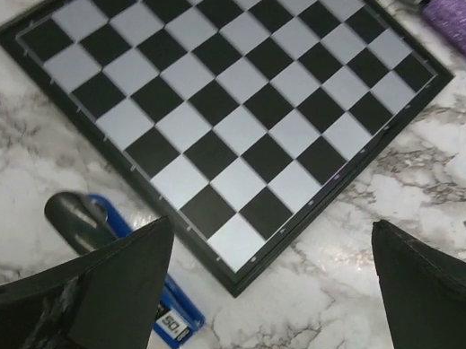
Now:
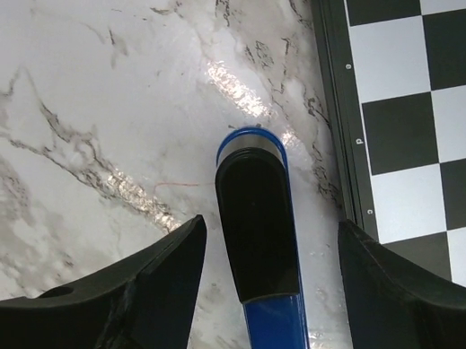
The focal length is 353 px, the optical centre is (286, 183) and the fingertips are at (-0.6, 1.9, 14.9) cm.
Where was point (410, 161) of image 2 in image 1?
[166, 161]
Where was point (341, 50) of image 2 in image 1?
[97, 134]
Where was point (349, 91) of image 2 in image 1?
[113, 149]
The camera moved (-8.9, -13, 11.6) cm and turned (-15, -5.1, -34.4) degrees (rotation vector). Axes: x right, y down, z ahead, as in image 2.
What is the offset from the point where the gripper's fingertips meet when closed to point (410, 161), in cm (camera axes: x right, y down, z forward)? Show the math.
Match in image 1: (166, 161)
Lens distortion: small
Corrected for the turn = (166, 161) rotated by (15, 5.1, 34.4) degrees = (254, 12)
Shift in x = 254 − 410 = -156 px
Pixels from centre = 254 − 286 = -32 px
Depth = (focal length × move right − pixels from centre × move ahead) / shift = (353 × (-8.9) − (-32) × 11.6) / (-156) = (-3141.7 − (-371.2)) / (-156) = -2770.5 / (-156) = 17.8 cm
Right of the camera = (x − centre x) × depth / focal length = (410 − 286) × 17.8 / 353 = 6.3 cm
Down from the camera = (y − centre y) × depth / focal length = (161 − 183) × 17.8 / 353 = -1.1 cm
Offset = (right, down, depth) − fingertips = (6.3, -1.1, 17.8) − (-0.6, 1.9, 14.9) = (6.9, -3.0, 2.9) cm
Between the fingers? no
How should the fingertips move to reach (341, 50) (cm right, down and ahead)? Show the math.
Match in image 1: (97, 134)
Lens distortion: small
Corrected for the turn = (97, 134) rotated by (15, 5.1, 34.4) degrees = (208, -57)
Shift in x = 208 − 341 = -133 px
Pixels from centre = 208 − 286 = -78 px
Depth = (focal length × move right − pixels from centre × move ahead) / shift = (353 × (-8.9) − (-78) × 11.6) / (-133) = (-3141.7 − (-904.8)) / (-133) = -2236.9 / (-133) = 16.8 cm
Right of the camera = (x − centre x) × depth / focal length = (341 − 286) × 16.8 / 353 = 2.6 cm
Down from the camera = (y − centre y) × depth / focal length = (50 − 183) × 16.8 / 353 = -6.3 cm
Offset = (right, down, depth) − fingertips = (2.6, -6.3, 16.8) − (-0.6, 1.9, 14.9) = (3.2, -8.2, 1.9) cm
Between the fingers? no
